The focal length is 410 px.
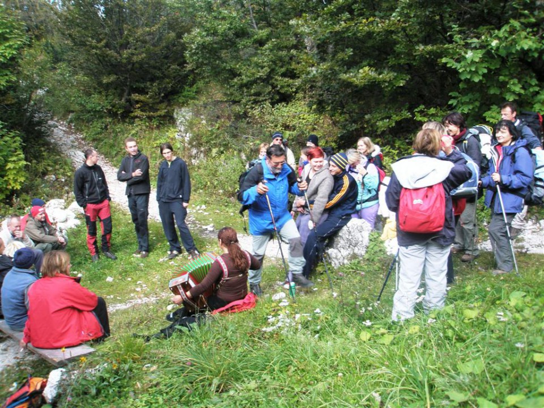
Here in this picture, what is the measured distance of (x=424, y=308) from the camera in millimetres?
4102

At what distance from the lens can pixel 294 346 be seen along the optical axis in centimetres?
357

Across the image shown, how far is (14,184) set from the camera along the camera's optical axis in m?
11.3

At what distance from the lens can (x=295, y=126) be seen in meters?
12.4

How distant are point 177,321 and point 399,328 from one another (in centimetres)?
244

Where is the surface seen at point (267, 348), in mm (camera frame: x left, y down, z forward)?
(38, 1304, 3674)

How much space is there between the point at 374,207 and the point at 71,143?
44.5 feet

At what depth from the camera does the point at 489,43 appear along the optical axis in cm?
743

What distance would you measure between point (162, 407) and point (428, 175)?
3022mm

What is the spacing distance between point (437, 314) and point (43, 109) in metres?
14.0

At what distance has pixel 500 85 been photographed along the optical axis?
8.16 metres

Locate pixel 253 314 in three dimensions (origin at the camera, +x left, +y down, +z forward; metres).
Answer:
(0.21, 1.22, 4.51)

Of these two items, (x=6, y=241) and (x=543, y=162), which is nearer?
(x=543, y=162)

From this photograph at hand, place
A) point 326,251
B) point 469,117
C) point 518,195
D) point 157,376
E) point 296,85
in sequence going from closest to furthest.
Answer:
1. point 157,376
2. point 518,195
3. point 326,251
4. point 469,117
5. point 296,85

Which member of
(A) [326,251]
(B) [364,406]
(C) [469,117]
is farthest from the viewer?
(C) [469,117]

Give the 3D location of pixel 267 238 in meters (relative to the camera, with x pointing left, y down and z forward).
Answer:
(0.06, 0.51, 6.02)

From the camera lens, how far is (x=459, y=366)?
2680 millimetres

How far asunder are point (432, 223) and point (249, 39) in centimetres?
1212

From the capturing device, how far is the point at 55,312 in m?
4.29

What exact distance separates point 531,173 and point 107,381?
5.39 metres

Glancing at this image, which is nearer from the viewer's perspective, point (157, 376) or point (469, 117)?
point (157, 376)

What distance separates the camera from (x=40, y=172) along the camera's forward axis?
42.4 feet

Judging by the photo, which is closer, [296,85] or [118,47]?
[296,85]
